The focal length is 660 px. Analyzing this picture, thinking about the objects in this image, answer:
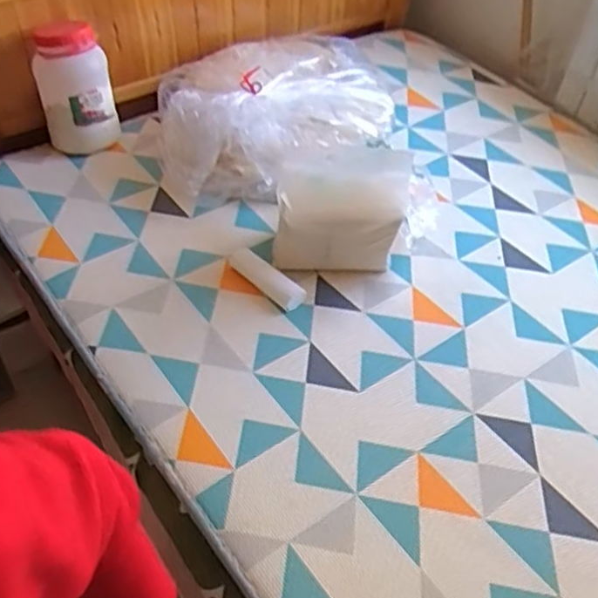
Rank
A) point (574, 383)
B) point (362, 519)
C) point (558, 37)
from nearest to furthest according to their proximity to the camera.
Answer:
point (362, 519)
point (574, 383)
point (558, 37)

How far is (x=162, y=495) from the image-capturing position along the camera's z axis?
1.174m

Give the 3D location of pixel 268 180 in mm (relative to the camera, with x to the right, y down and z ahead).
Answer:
(-72, -263, 1505)

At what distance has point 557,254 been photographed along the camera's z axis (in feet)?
4.942

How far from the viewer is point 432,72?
1994 millimetres

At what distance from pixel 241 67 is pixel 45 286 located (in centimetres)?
81.0

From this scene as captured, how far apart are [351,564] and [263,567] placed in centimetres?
13.4

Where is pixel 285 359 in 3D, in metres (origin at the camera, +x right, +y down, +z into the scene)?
(-0.027, 0.116, 1.254)

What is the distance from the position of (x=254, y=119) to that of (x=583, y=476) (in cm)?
98.1

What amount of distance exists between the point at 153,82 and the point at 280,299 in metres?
0.820

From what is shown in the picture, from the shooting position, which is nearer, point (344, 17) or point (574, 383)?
point (574, 383)

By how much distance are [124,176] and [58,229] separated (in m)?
0.205

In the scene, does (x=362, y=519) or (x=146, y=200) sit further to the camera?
(x=146, y=200)

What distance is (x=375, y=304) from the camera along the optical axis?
1.379 meters

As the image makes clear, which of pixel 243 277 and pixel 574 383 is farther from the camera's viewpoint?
pixel 243 277

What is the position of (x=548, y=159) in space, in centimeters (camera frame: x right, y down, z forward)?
(63.8, -35.4, 176.9)

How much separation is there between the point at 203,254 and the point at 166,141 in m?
0.373

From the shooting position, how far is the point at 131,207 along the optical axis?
1534 mm

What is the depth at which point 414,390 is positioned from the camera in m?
1.216

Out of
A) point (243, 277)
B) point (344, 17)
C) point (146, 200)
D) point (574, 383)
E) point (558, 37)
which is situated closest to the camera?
point (574, 383)

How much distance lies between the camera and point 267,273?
1388 mm

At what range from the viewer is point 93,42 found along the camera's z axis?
5.162 ft

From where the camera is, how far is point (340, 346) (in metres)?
1.284
